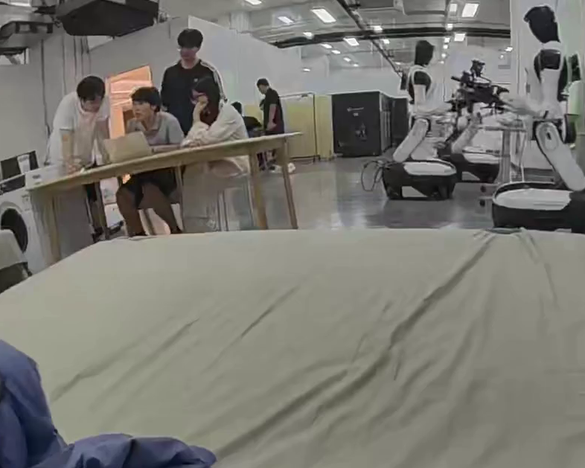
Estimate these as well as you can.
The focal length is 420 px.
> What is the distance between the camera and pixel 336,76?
Pixel 336,76 sits about 8005 mm away.
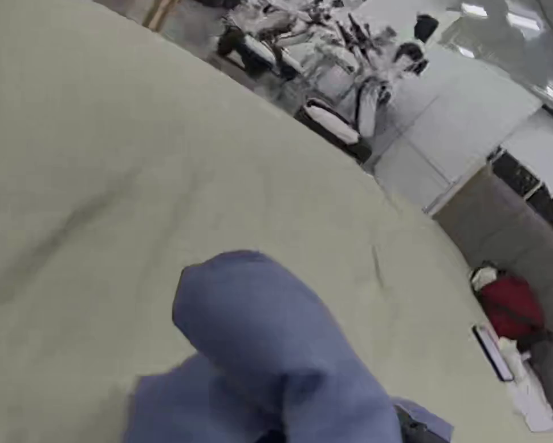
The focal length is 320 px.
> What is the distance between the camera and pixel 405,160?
Pixel 405,160 sits about 3220 mm away.
